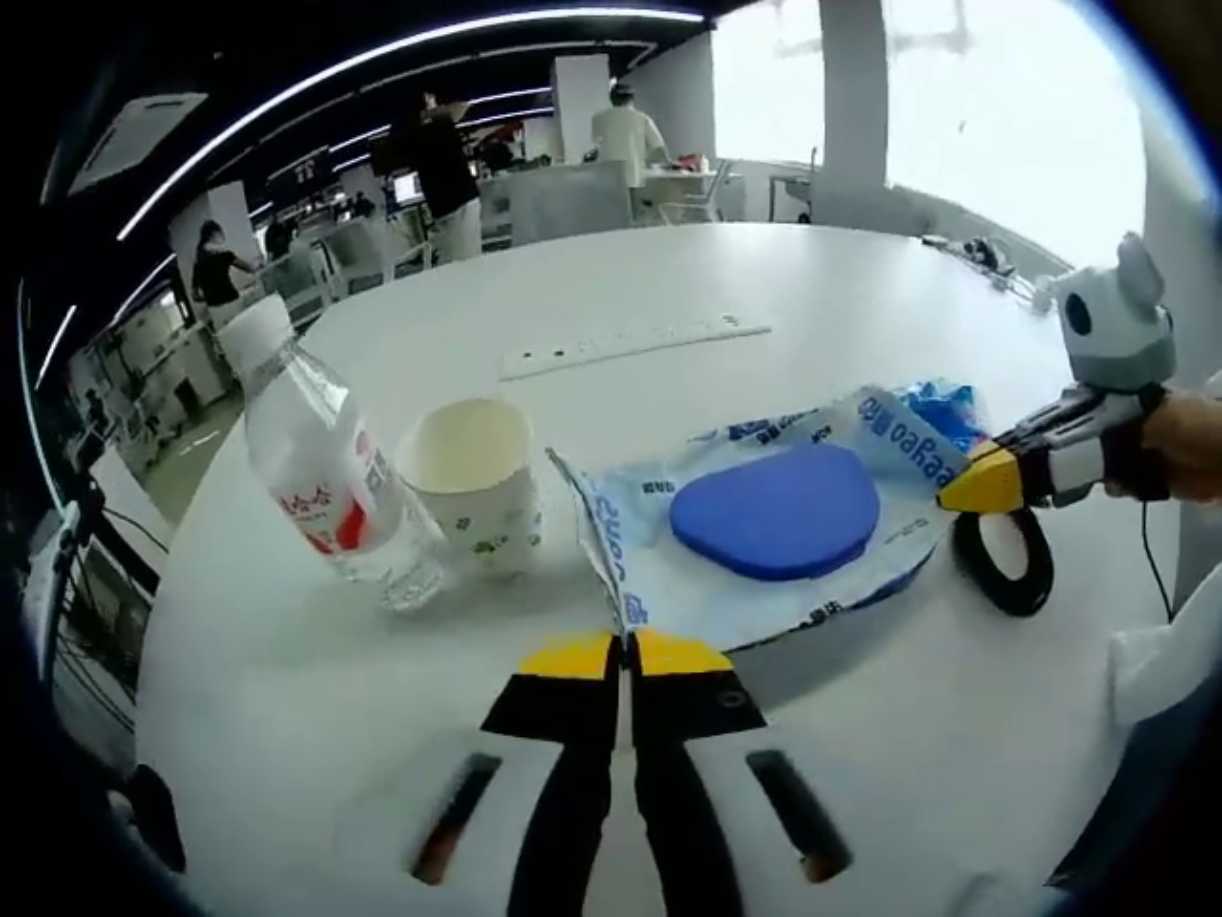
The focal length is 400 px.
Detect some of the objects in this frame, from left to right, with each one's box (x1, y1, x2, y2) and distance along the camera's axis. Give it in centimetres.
clear plastic bottle: [220, 296, 445, 609], 12.4 cm
office chair: [384, 206, 432, 279], 203.3 cm
paper cup: [395, 399, 542, 575], 18.9 cm
white power strip: [500, 313, 771, 380], 39.3 cm
office chair: [659, 160, 733, 225], 227.0 cm
blue oval object: [670, 443, 880, 581], 17.2 cm

